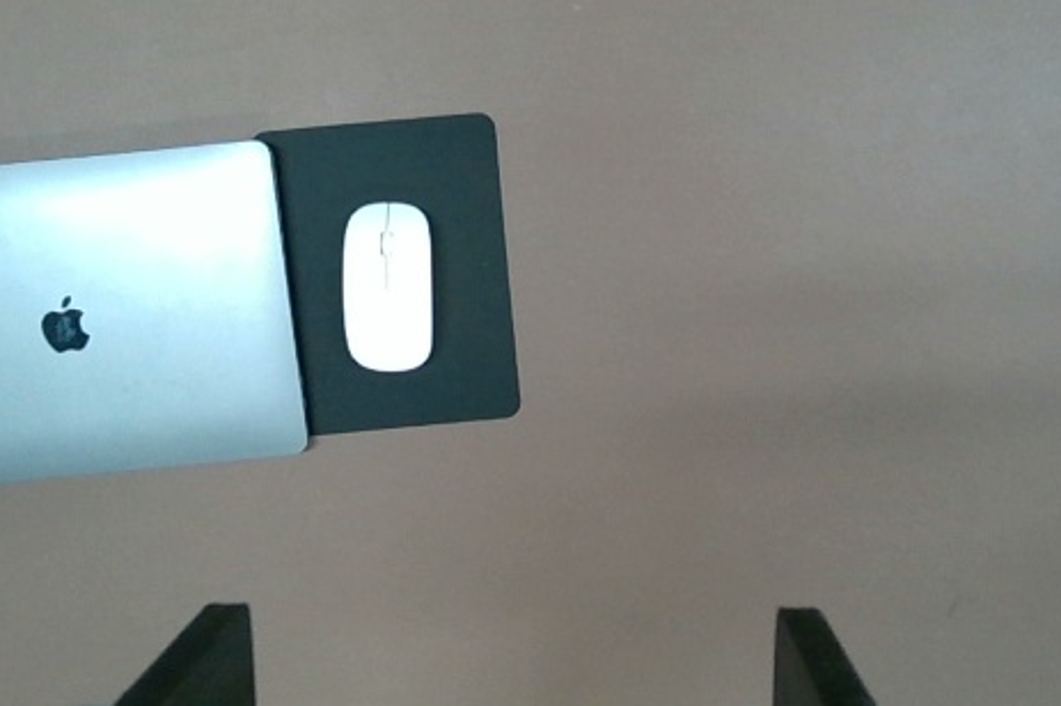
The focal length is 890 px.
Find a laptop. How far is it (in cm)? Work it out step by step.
Location: (69, 317)
Edges: (46, 161), (77, 474)
Size in the image = sqrt((77 - 46)^2 + (474 - 161)^2) = 315 px
True size: about 20.9 cm
Distance = focal length * true size / size in the image = 890 * 20.9 / 315 = 59.1 cm
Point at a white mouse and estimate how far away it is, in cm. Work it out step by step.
Location: (386, 244)
Edges: (387, 202), (387, 372)
Size in the image = 372 - 202 = 170 px
True size: about 11.3 cm
Distance = focal length * true size / size in the image = 890 * 11.3 / 170 = 59.2 cm
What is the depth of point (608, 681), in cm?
64.4
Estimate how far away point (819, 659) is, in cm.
13.0
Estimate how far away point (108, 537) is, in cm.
61.4
